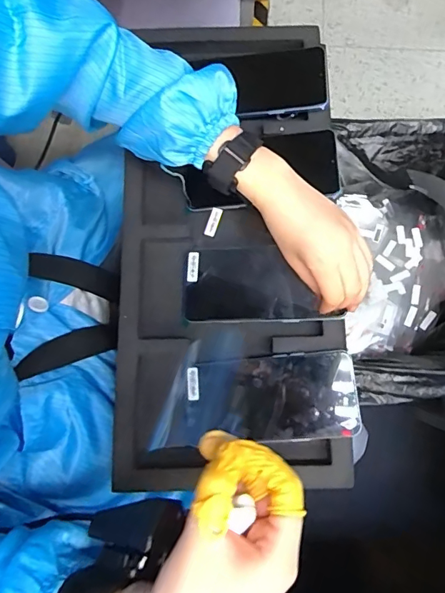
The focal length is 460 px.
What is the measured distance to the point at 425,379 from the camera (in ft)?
1.649

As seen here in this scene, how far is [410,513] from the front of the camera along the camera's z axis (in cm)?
98.2

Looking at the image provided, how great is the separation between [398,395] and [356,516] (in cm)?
61.5

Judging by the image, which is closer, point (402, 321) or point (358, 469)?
point (402, 321)

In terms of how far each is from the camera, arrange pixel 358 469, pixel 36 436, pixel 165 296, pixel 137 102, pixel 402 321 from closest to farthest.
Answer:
pixel 137 102, pixel 36 436, pixel 165 296, pixel 402 321, pixel 358 469

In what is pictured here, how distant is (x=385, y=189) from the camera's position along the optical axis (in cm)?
68.9

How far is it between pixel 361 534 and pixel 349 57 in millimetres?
1175

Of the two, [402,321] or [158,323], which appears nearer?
[158,323]

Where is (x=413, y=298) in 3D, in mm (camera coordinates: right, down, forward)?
(292, 0, 686)

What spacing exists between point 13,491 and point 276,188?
37.7cm

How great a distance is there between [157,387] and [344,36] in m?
1.179

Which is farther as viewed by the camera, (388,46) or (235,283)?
(388,46)

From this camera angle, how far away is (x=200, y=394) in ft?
1.529

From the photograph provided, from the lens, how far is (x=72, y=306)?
51.5 cm

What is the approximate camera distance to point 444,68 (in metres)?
1.145

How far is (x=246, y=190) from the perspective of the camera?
0.397 m

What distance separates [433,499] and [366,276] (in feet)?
2.591

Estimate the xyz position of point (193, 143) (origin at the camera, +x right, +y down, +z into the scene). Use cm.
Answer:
(-2.5, -12.9, 37.4)

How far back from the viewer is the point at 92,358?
0.512 metres

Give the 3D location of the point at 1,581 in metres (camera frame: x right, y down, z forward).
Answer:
(-0.136, 0.173, 0.315)

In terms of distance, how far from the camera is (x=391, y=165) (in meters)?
0.624

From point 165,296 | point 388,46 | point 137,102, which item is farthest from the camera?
point 388,46

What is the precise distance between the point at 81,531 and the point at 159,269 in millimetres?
240
